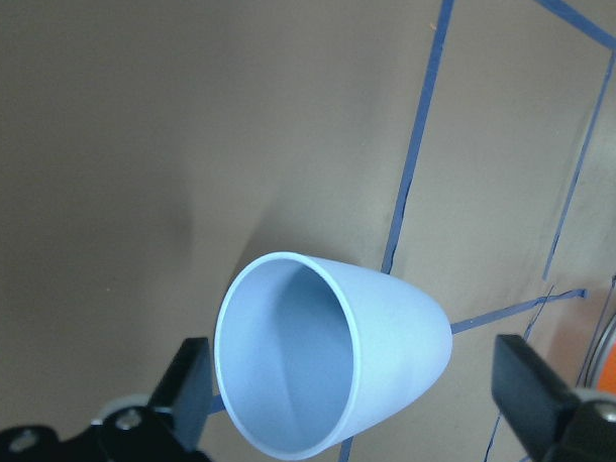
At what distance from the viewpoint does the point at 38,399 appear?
16.9cm

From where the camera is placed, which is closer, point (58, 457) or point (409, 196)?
point (58, 457)

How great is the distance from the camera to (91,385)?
180mm

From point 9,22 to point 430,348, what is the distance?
201mm

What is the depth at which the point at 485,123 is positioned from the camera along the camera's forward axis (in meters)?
0.31

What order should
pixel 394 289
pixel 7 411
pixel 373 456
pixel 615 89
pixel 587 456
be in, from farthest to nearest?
pixel 615 89
pixel 373 456
pixel 394 289
pixel 7 411
pixel 587 456

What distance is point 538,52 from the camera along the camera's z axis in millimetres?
330

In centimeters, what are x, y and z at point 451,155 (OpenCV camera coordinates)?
(9.1, -4.7, 29.4)

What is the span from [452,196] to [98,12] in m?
0.23

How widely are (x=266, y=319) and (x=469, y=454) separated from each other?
0.31 meters

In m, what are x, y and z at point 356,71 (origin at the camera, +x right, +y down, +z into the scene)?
(0.024, -0.077, 0.226)

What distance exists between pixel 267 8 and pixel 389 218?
5.23 inches

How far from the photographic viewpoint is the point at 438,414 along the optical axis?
0.37 m

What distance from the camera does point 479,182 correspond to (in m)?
0.32

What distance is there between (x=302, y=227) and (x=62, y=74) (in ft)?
0.39

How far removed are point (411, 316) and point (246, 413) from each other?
0.08 m

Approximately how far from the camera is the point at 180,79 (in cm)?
17.1

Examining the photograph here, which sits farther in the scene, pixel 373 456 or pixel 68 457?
pixel 373 456

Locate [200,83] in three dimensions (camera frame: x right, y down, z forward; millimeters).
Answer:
(-40, -56, 177)

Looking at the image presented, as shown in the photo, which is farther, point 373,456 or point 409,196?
point 373,456

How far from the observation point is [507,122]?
32.7 cm

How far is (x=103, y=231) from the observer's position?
0.17 m

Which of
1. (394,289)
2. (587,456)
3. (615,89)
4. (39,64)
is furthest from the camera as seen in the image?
(615,89)
